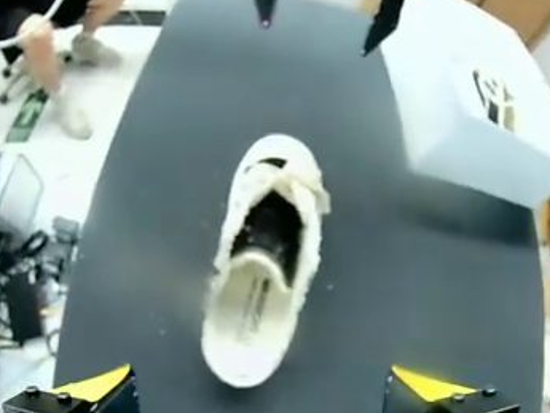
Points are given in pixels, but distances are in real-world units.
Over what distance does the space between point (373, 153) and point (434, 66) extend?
0.154 meters

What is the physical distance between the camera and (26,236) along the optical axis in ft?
2.874

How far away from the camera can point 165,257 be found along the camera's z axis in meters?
0.332

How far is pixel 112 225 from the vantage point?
0.335 meters

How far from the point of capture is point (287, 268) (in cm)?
28.7

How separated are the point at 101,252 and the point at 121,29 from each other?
1700 mm

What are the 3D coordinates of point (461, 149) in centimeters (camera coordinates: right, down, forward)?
(23.6, -8.0, 38.1)

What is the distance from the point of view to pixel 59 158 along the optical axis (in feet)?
3.781

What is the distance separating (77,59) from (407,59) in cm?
152.4

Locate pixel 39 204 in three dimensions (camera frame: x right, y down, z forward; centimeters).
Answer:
(-79.6, -3.5, 94.9)

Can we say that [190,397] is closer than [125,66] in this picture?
Yes

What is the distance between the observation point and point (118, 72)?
1.381 m

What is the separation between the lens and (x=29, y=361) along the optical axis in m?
0.734

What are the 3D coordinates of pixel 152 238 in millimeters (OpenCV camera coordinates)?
(-129, 31, 338)

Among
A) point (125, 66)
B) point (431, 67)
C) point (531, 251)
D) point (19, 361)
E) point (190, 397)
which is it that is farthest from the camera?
point (125, 66)

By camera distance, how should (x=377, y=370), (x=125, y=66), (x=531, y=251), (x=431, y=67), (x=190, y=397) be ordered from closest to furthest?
(x=190, y=397), (x=377, y=370), (x=431, y=67), (x=531, y=251), (x=125, y=66)

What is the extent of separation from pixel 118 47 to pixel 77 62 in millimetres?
224

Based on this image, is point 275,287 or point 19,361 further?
point 19,361

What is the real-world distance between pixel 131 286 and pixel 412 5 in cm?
57.1

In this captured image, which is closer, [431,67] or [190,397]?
[190,397]

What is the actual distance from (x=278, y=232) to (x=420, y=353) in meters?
0.226

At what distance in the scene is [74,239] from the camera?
87.2cm

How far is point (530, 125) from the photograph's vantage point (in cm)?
49.5
